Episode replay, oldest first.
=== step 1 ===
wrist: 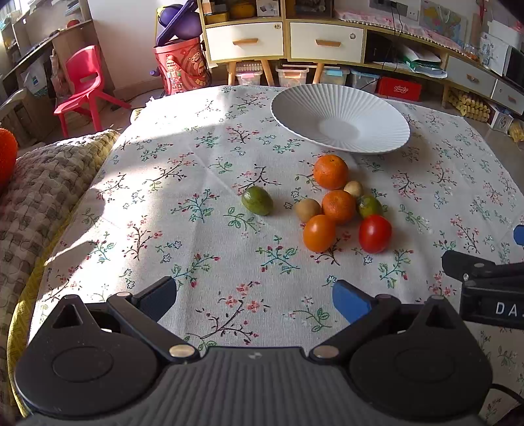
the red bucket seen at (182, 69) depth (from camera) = 103.6 cm
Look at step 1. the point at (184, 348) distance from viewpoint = 6.2 cm
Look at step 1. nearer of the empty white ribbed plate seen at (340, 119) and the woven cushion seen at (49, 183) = the woven cushion
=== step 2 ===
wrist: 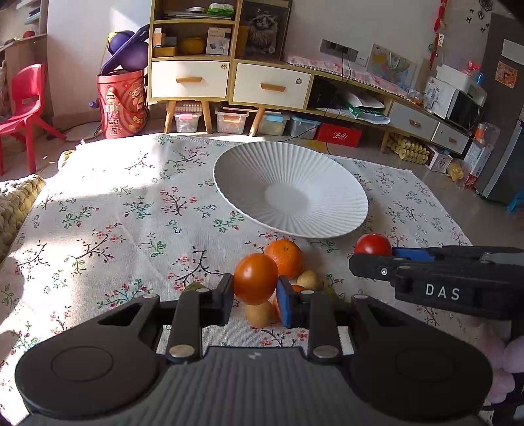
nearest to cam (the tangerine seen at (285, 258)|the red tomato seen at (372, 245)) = the red tomato
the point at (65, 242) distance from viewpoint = 22.3 cm
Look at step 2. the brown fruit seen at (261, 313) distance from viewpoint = 19.8 cm
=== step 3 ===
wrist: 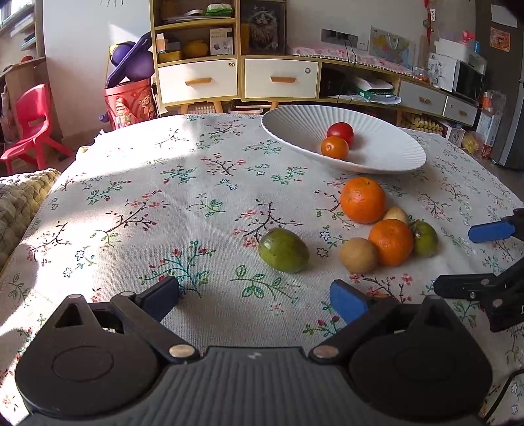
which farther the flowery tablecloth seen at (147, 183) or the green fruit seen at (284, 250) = the flowery tablecloth
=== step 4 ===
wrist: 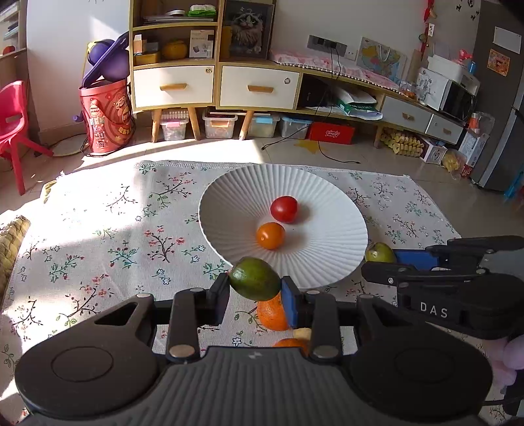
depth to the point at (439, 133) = 132.7 cm
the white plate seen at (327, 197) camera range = 34.5 cm
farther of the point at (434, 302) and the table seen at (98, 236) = the table seen at (98, 236)
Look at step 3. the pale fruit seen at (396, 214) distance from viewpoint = 18.2 cm
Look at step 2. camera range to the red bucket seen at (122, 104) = 95.5 cm
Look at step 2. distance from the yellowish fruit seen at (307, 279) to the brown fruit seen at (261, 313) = 6.2 cm
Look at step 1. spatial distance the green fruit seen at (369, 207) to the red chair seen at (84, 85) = 158.4 cm
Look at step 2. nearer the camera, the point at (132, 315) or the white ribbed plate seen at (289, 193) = the point at (132, 315)
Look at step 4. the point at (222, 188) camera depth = 32.1 cm
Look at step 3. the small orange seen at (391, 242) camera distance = 15.4 cm
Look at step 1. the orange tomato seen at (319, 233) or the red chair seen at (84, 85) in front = the orange tomato
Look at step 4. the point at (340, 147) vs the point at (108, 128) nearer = the point at (108, 128)
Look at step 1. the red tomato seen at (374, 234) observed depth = 20.7 cm
